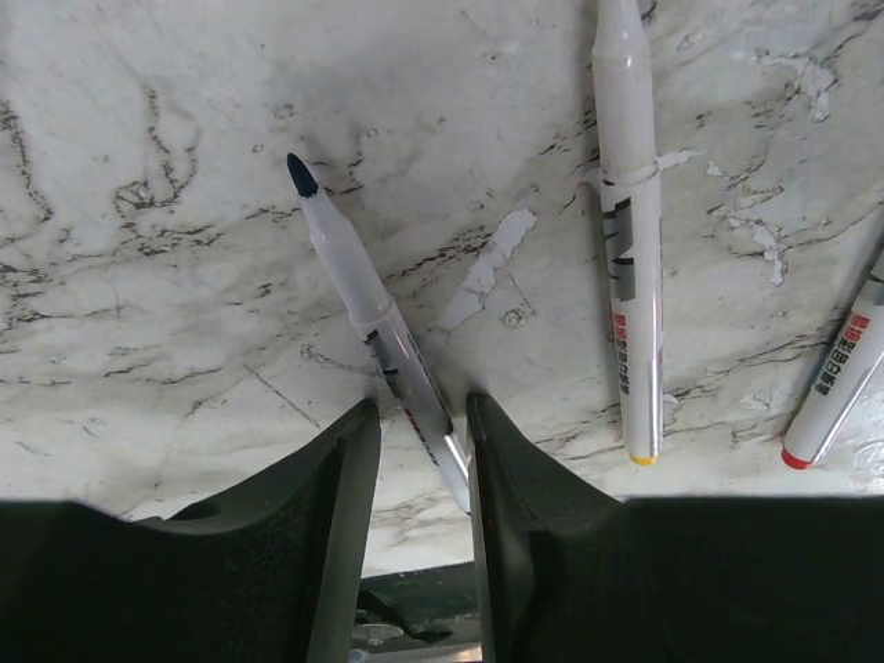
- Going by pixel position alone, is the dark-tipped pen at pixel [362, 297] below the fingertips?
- No.
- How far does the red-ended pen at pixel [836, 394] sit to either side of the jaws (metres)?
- That's 0.11 metres to the right.
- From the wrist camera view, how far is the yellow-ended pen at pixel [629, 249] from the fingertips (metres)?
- I estimate 0.07 metres.
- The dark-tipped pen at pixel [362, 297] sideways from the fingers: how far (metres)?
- I'd say 0.01 metres to the left.
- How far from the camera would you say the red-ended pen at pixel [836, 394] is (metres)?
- It's about 0.14 metres away.
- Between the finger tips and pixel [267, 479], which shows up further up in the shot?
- In the shot, the finger tips appear further up.
